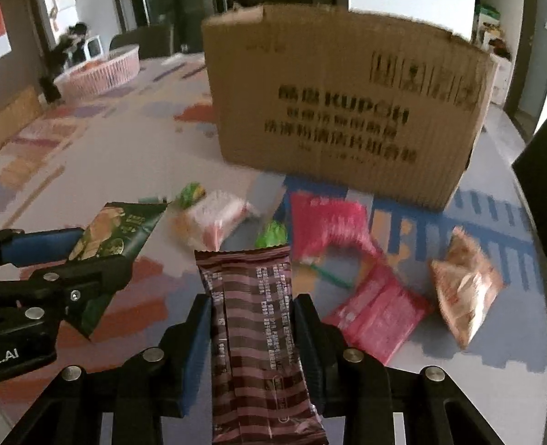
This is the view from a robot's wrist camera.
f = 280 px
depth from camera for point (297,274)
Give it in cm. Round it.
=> 20 centimetres
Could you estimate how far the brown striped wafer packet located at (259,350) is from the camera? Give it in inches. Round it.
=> 4 inches
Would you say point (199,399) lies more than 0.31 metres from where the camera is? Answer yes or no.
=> No
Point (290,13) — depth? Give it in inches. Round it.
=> 10 inches
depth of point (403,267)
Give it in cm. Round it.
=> 20 centimetres
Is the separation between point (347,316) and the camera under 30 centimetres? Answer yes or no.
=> Yes
